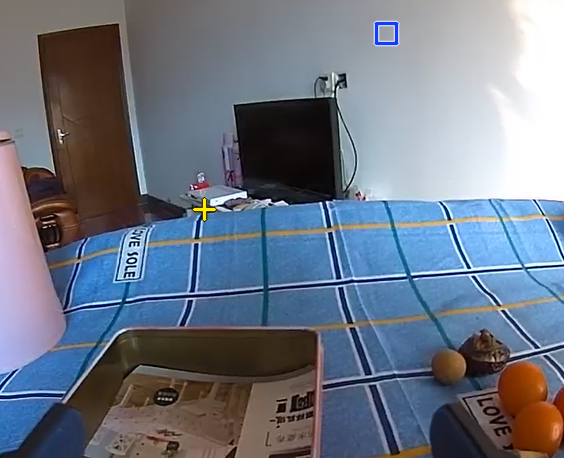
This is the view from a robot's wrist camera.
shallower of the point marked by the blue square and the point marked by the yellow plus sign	The point marked by the blue square.
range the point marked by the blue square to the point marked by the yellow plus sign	1.4 m.
